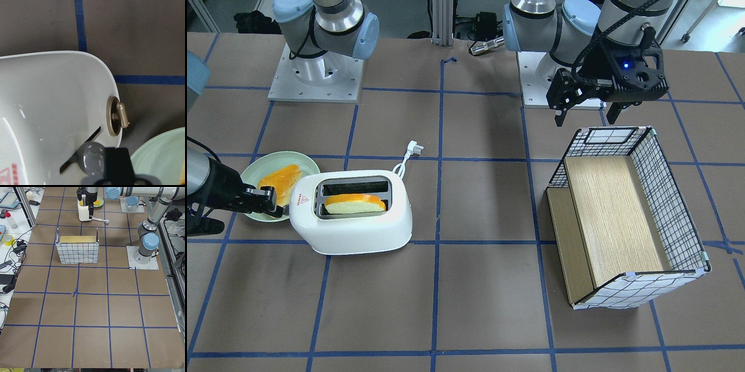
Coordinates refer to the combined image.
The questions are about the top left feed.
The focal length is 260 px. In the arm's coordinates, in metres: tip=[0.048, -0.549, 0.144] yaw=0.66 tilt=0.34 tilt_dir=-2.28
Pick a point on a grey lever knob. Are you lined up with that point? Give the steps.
Grey lever knob: pixel (90, 158)
Where the gripper would land: (147, 100)
Offset right in the picture ≈ -0.016 m
Offset up in the picture ≈ 0.001 m
Picture right, in the arm's axes = (cos(yaw), sin(yaw)) = (cos(0.66), sin(0.66)) = (0.790, 0.613)
Picture up, in the arm's axes = (-sin(yaw), cos(yaw)) = (-0.613, 0.790)
Move = offset right × picture right + offset up × picture up = -0.016 × (0.790, 0.613) + 0.001 × (-0.613, 0.790) = (-0.013, -0.009) m
Goal = tip + move = (0.048, -0.549) + (-0.013, -0.009) = (0.035, -0.558) m
Length of the move = √((-0.013)² + (-0.009)²) = 0.016 m
Lined up (within 0.02 m)? 0.016 < 0.02, so yes
